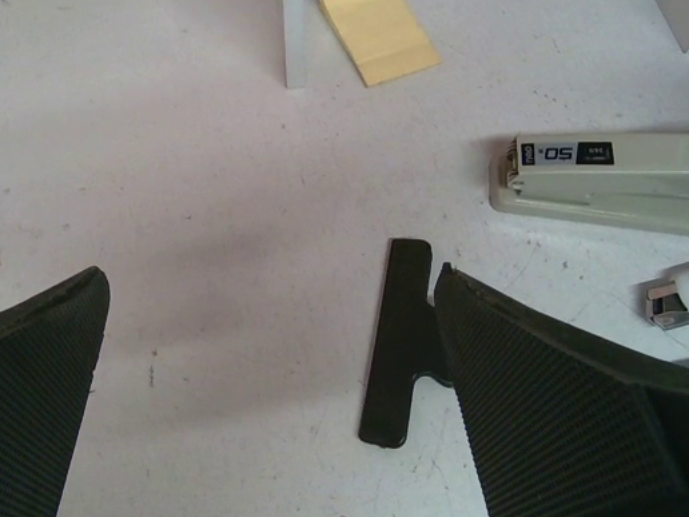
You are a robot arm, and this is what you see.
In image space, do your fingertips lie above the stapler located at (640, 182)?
no
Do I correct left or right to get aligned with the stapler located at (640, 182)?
right
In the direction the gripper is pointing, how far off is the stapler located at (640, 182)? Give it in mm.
85
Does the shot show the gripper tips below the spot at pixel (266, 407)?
no
